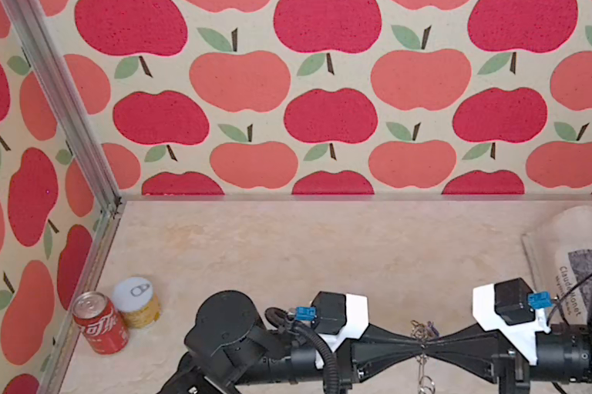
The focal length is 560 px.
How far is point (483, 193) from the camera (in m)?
1.268
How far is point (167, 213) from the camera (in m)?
1.231
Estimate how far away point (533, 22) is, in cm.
99.5
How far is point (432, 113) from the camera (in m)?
1.132
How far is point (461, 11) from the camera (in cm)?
97.5
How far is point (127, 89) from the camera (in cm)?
107.9
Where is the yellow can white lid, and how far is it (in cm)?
(135, 297), 101.2 cm
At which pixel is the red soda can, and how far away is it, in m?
(104, 327), 0.931 m
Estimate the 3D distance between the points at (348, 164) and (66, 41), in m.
0.577
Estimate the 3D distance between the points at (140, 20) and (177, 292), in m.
0.493
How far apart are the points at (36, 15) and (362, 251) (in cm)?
71.5
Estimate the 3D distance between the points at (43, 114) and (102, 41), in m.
0.185
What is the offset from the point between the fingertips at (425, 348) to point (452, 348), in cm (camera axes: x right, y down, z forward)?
2.3, -0.4, -2.5
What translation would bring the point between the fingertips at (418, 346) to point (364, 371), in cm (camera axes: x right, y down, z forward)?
-5.7, 2.8, 0.8
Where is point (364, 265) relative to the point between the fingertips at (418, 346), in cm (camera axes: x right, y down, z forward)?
-4.2, -7.1, 53.8
